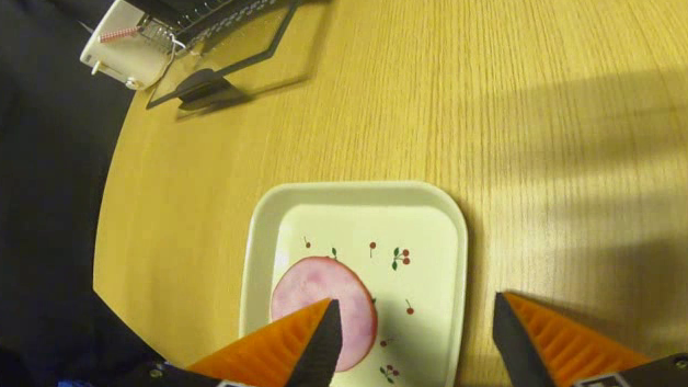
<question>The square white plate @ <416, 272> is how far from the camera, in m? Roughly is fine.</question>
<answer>0.17</answer>
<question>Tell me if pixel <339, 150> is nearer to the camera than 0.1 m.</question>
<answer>No.</answer>
